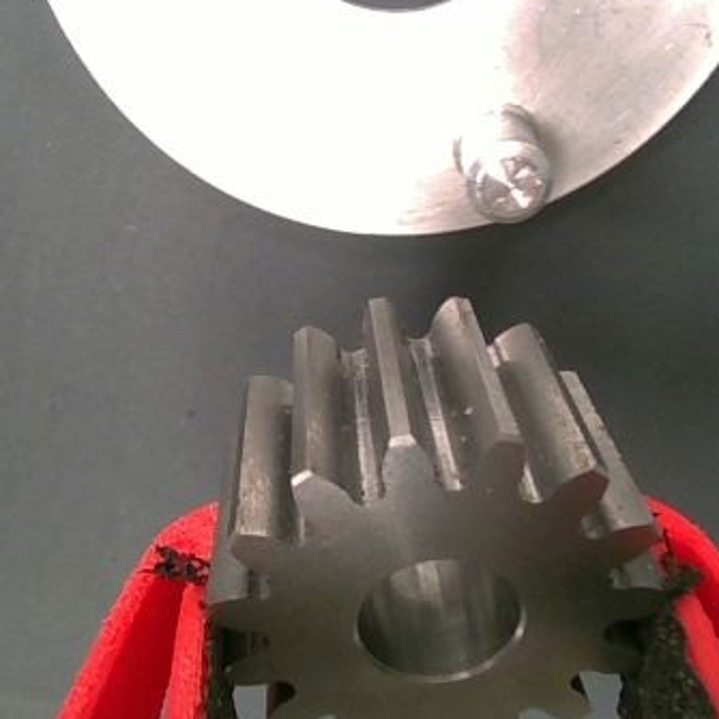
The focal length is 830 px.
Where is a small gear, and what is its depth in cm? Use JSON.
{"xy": [436, 537], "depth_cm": 7.1}
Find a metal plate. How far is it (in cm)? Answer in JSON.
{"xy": [323, 108], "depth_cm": 15.9}
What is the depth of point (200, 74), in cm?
15.7
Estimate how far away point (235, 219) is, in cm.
17.8
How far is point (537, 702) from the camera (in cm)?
8.2
